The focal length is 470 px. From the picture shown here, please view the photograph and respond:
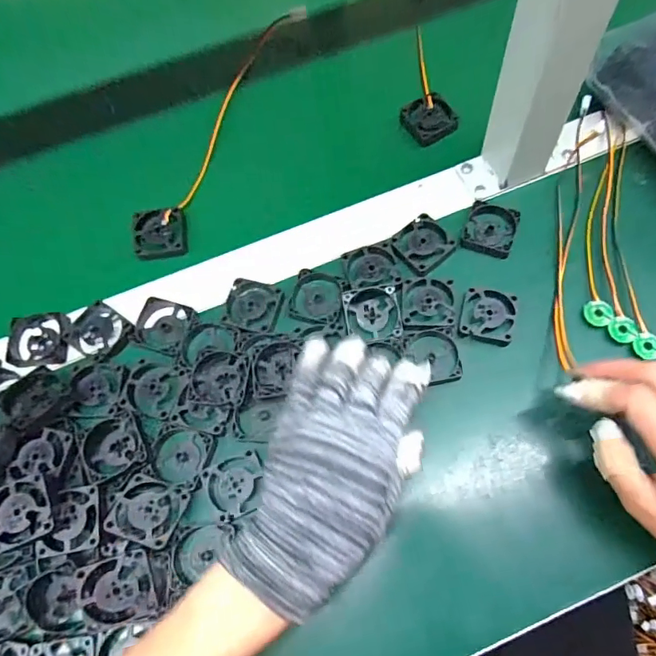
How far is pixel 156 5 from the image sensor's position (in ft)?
2.472

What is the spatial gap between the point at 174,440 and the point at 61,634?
0.137 meters

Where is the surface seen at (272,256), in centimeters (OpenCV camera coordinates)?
(-4.3, -5.4, 39.0)

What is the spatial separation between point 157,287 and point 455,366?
0.238m

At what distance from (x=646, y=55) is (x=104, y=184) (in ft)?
1.914

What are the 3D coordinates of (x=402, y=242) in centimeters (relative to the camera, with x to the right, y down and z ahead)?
(6.0, -6.5, 37.4)

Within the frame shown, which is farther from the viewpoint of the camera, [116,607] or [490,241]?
[490,241]

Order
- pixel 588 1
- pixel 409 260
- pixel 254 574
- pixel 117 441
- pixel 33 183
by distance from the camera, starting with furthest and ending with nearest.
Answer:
pixel 33 183 > pixel 409 260 > pixel 117 441 > pixel 588 1 > pixel 254 574

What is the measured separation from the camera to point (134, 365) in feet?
1.181

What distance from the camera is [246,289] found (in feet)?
1.232

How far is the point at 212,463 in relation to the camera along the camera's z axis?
12.74 inches

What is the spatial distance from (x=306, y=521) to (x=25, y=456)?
215 mm

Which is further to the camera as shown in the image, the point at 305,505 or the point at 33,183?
the point at 33,183

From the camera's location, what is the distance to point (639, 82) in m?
0.368

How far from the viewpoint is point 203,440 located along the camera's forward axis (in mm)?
332

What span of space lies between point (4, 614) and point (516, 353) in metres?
0.388

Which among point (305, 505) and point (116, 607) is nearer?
point (305, 505)

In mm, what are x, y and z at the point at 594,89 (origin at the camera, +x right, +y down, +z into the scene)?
(230, -201, 406)

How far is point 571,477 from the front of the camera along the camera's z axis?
0.971ft

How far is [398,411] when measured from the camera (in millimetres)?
262

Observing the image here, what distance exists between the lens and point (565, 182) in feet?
1.274

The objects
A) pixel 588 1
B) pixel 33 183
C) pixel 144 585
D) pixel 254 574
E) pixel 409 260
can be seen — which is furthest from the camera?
pixel 33 183

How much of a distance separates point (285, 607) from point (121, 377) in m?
0.214
